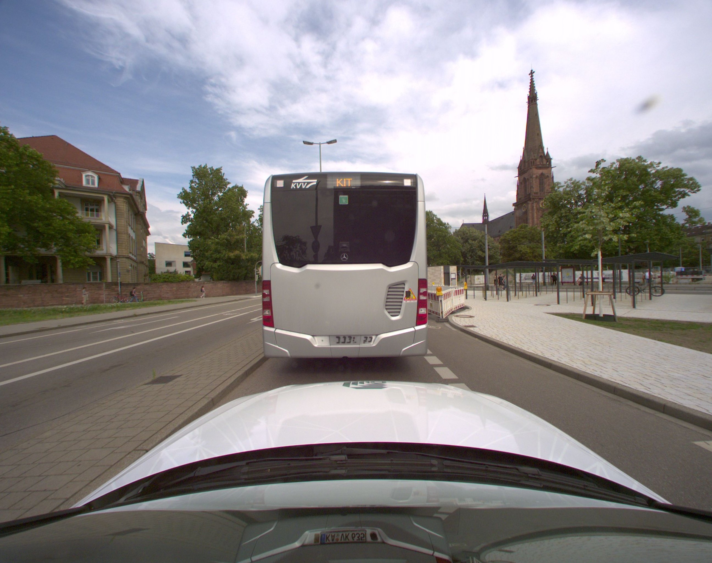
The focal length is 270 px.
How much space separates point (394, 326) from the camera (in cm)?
393

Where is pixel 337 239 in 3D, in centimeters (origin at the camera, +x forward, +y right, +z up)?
(392, -35, 58)

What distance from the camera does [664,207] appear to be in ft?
149

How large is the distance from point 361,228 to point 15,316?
83.8ft

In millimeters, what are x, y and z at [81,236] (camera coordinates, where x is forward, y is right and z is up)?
(28259, -29593, 4565)

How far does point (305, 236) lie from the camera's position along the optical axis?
3947mm

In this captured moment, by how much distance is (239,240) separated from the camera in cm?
4161

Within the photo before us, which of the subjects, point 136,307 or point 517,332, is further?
point 136,307

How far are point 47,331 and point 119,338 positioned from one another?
7145 mm

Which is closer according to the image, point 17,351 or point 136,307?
point 17,351

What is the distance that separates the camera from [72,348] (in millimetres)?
7650

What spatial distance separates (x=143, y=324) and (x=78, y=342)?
13.2ft

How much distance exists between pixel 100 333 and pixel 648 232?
62798 millimetres

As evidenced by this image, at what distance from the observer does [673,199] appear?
41.1m

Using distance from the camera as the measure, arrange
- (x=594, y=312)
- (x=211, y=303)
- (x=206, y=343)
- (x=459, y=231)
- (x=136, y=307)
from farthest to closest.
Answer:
1. (x=459, y=231)
2. (x=211, y=303)
3. (x=136, y=307)
4. (x=594, y=312)
5. (x=206, y=343)

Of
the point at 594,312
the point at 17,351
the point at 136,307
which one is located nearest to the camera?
the point at 17,351

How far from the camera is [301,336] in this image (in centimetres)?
387

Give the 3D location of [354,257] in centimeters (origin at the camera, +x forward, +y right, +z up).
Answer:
(396, -10, 33)

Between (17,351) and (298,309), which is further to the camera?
(17,351)

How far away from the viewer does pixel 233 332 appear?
8615 millimetres

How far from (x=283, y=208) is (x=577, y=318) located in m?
11.4

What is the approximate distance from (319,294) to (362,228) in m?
1.14

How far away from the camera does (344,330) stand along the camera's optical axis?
3.93 metres
